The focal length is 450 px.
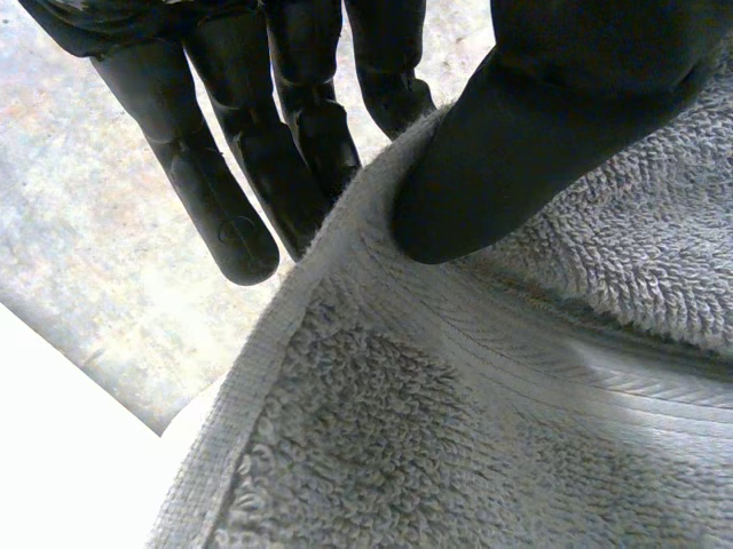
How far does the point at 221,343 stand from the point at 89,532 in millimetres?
278

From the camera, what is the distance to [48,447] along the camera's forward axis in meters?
0.439

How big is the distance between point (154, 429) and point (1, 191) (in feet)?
1.172

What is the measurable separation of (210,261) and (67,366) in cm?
21.8

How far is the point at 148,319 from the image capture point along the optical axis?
608 mm

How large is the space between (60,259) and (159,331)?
0.151 m

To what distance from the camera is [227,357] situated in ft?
2.141

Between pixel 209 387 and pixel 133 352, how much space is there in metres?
0.113

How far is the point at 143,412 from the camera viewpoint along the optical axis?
24.67 inches

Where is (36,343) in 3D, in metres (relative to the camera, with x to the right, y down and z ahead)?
(-0.403, 0.080, 0.541)

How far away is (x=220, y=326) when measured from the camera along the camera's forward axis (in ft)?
2.099

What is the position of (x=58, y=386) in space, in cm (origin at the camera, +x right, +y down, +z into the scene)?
(-36.0, 12.6, 52.0)

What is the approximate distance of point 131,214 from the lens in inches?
22.67

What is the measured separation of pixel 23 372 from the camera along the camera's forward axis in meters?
0.486

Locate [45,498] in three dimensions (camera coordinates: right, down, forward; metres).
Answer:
(-0.286, 0.196, 0.396)

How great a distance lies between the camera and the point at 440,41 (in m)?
0.653

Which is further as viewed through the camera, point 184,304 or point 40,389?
point 184,304

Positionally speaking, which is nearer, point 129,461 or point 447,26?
point 129,461

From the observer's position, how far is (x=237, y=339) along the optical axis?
65.3 cm

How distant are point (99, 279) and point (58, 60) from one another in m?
0.264

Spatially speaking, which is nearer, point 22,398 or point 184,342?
point 22,398
